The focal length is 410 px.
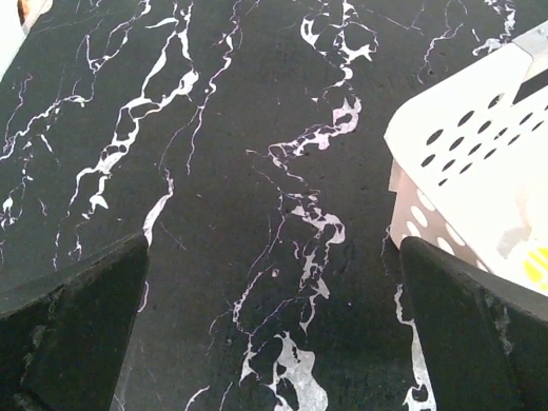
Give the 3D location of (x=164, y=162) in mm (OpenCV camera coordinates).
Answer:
(-64, -25, 244)

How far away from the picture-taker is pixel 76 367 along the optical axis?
99mm

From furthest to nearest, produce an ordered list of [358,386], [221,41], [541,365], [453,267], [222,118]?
[221,41] → [222,118] → [358,386] → [453,267] → [541,365]

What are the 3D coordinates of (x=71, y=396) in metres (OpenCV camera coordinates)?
(-0.048, 0.045, 0.098)

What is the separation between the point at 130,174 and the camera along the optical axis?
244 millimetres

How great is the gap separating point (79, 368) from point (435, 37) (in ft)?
0.87

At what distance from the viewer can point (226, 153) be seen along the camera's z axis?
9.51 inches

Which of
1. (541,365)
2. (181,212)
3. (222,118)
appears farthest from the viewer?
(222,118)

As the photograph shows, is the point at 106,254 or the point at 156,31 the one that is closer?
the point at 106,254

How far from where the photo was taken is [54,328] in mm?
89

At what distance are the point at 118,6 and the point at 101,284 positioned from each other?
273mm

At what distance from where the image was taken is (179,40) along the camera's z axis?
28.8 cm

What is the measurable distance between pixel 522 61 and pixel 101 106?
0.24 metres

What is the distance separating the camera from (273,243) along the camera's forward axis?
21.5cm

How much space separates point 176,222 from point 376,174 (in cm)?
11.2

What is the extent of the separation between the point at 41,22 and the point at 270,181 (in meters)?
0.24

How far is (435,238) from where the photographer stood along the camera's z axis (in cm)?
15.2

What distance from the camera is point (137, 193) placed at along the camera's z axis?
237 millimetres

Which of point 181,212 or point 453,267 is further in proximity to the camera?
point 181,212

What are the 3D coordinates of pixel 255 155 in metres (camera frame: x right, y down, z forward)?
(-0.011, -0.029, 0.239)

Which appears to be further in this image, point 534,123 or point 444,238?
point 534,123

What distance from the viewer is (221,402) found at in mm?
185

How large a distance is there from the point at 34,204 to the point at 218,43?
15.7 cm
